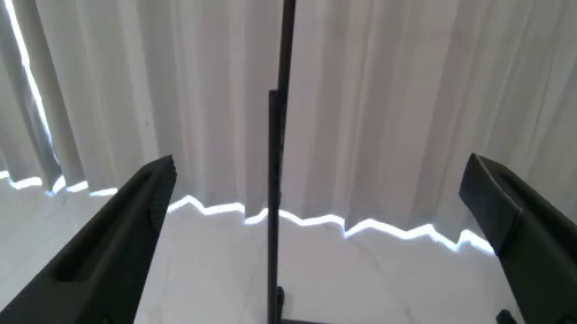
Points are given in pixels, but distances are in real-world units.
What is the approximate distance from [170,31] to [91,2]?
0.888ft

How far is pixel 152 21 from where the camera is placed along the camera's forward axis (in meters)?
1.263

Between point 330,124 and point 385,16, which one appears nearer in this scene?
point 385,16

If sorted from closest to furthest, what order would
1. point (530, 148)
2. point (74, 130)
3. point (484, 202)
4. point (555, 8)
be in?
point (484, 202), point (555, 8), point (530, 148), point (74, 130)

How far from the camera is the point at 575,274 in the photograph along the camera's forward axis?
13.1 cm

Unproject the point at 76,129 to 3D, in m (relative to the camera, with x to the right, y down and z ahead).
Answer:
(-0.846, -0.130, 1.493)

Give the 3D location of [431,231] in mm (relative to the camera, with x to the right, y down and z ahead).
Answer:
(588, 286, 1508)

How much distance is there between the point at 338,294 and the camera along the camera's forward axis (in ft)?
4.047

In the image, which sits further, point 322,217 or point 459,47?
point 322,217

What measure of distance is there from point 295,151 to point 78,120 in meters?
0.867

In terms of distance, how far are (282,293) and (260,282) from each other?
100mm

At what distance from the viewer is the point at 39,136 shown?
156.3cm

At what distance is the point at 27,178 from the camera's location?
5.423 feet

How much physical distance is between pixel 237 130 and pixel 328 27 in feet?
1.601

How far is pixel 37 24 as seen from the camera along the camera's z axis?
4.389 ft

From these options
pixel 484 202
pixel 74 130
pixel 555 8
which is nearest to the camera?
pixel 484 202

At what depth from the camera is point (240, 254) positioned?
137.2cm

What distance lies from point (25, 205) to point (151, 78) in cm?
78.7

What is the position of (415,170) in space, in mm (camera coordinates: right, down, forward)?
(475, 33, 1383)

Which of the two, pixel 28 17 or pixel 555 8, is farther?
pixel 28 17

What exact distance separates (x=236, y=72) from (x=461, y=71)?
29.61 inches

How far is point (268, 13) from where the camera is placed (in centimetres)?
121.3

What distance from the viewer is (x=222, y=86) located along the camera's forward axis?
1.344 meters
